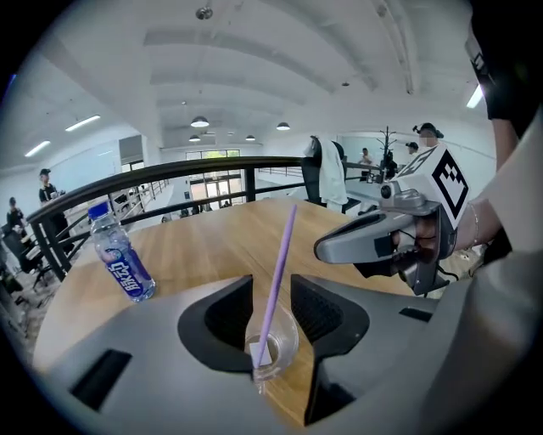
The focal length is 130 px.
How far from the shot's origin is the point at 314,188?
778 mm

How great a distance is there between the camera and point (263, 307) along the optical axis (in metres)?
0.206

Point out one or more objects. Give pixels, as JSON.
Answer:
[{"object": "clear cup", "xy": [274, 343]}]

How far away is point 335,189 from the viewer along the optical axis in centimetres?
77.7

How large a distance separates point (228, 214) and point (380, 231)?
571mm

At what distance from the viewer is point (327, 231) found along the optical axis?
0.449m

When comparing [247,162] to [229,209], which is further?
[247,162]

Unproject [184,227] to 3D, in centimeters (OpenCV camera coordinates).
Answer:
(-35.9, 5.1, 46.5)

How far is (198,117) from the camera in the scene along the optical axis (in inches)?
112.97

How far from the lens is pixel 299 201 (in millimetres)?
763

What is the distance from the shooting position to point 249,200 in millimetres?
893

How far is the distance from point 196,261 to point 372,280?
447 mm

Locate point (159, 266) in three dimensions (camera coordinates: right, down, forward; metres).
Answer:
(-0.307, 0.140, 0.267)

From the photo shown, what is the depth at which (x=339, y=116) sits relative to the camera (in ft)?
12.568

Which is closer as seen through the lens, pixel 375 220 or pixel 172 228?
pixel 375 220

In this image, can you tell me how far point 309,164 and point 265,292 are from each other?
2.400 feet

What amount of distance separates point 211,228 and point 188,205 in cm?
36.8

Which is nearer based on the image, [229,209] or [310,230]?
[310,230]
